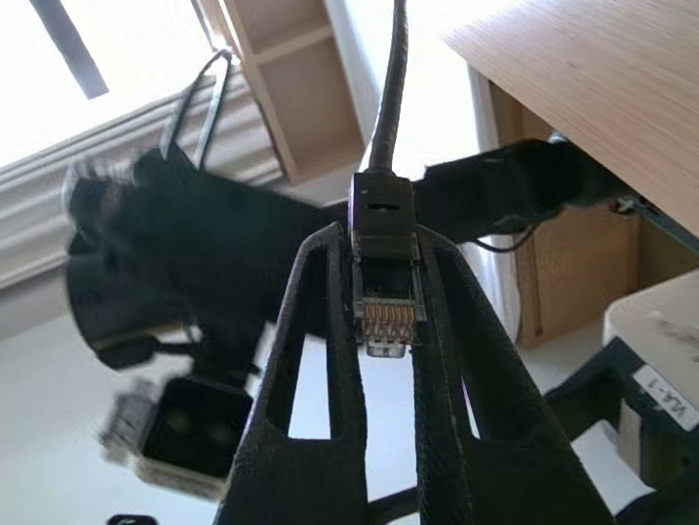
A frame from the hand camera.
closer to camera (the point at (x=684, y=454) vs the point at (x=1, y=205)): point at (x=684, y=454)
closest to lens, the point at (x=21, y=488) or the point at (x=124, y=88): point at (x=21, y=488)
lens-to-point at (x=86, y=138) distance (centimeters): 248
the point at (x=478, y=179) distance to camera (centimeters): 61
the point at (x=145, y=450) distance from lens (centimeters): 26
